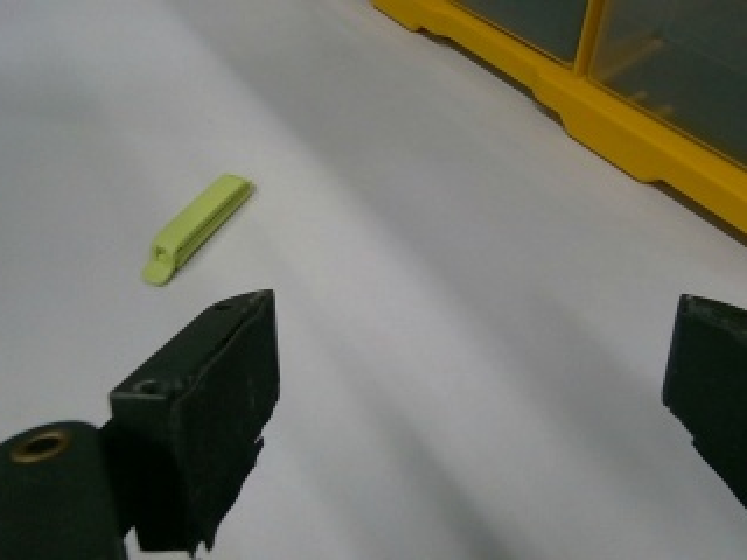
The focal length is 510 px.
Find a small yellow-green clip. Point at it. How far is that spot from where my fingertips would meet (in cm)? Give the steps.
Where the fingertips would meet: at (461, 309), depth ~ 11.2 cm
Small yellow-green clip: at (190, 227), depth ~ 22.6 cm
Forward = object depth - fingertip depth = 22.6 - 11.2 = 11.4 cm
Right of the fingertips ~ -11.2 cm
Down from the fingertips ~ -3.0 cm
Total distance = sqrt(forward**2 + right**2 + down**2) = sqrt(11.4**2 + (-11.2)**2 + (-3.0)**2) = 16.3 cm
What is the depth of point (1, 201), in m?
0.259
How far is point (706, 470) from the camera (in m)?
0.164
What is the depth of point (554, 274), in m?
0.217
